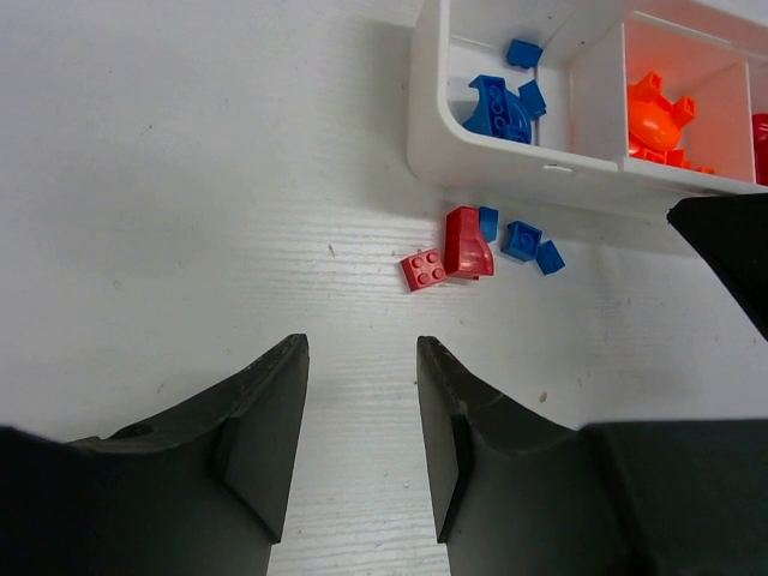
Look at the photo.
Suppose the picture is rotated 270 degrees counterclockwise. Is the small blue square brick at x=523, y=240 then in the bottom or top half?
bottom
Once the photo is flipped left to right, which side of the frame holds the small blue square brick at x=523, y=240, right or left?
left
